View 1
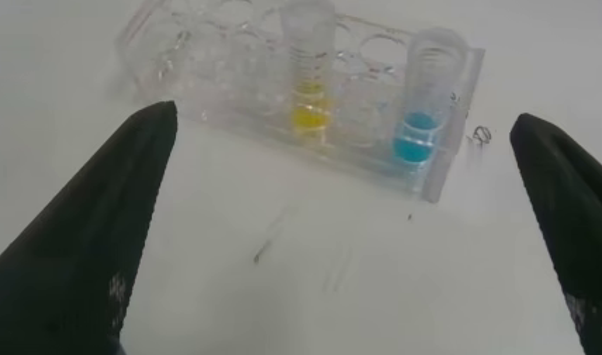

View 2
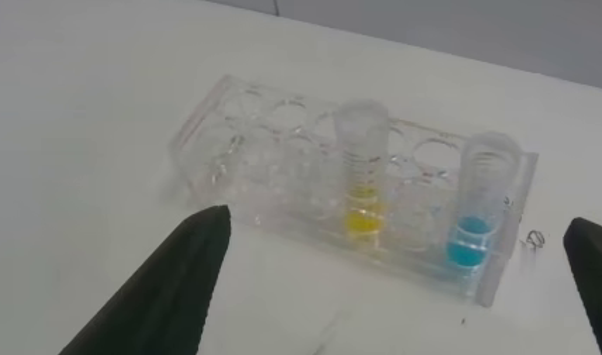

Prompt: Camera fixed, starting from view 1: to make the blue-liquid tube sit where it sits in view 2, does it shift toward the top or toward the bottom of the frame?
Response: toward the bottom

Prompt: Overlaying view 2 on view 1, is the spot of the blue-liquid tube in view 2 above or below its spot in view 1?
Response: below

